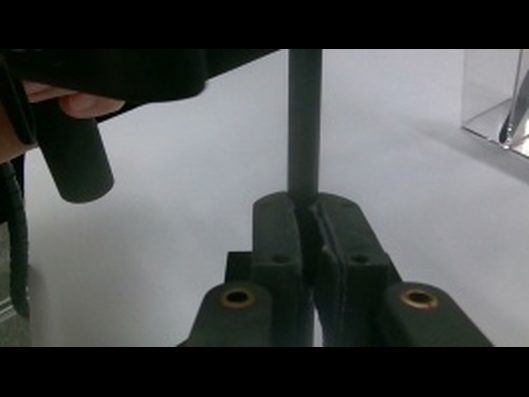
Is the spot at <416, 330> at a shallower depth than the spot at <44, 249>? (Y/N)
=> Y.
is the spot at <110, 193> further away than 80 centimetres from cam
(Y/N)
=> N.
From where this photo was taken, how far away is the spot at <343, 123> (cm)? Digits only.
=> 35.6
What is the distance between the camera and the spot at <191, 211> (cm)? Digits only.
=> 31.3
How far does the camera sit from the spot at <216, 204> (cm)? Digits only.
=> 31.2
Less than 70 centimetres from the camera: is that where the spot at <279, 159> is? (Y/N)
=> Y.
